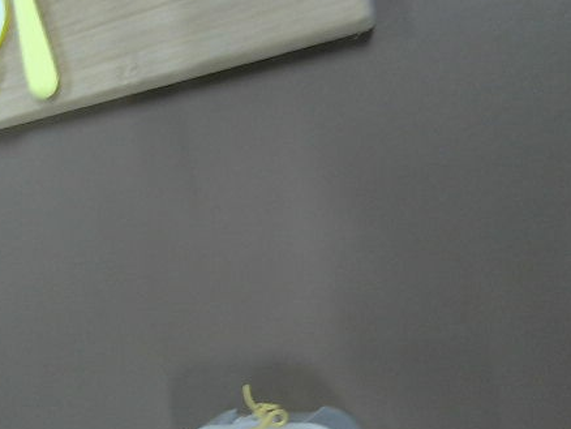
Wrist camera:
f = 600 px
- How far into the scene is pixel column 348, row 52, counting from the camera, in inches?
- 13.2 in or so.
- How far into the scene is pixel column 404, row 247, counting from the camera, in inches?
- 13.0 in or so.
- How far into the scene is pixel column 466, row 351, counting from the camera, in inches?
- 12.8 in or so.
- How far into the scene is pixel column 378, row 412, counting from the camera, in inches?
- 13.3 in or so.
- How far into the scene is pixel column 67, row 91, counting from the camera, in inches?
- 14.6 in or so.
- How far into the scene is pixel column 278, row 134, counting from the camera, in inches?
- 13.7 in or so.
